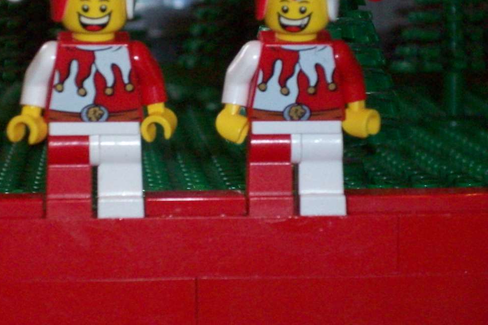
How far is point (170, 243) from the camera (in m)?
0.323
